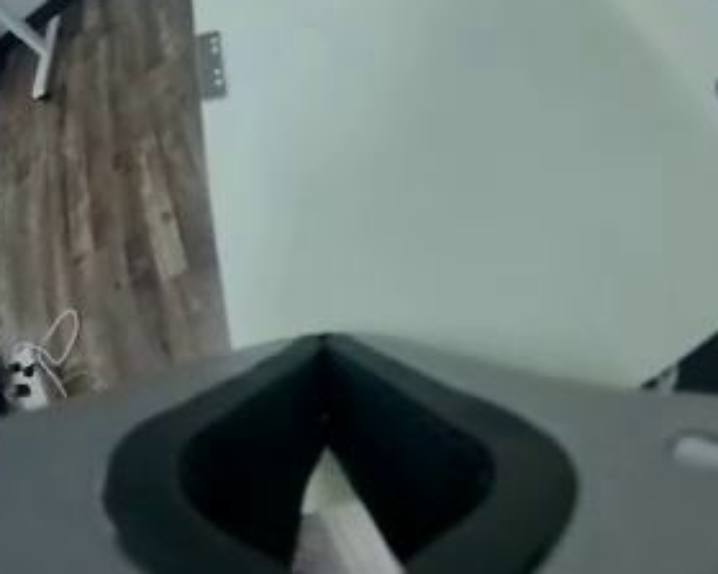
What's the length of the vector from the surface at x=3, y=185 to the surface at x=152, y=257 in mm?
Close to 943mm.
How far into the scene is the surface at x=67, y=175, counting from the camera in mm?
Its depth is about 1163mm.
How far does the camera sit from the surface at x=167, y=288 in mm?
The depth is 1045mm.
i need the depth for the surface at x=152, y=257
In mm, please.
It's about 1063mm away.
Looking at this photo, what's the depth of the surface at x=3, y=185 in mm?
I'd say 1220mm.
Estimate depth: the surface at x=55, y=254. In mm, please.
It's roughly 1125mm from the lens.
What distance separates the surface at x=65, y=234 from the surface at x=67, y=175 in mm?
Around 242mm, point to point.
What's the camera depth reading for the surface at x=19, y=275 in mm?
The depth is 1139mm.
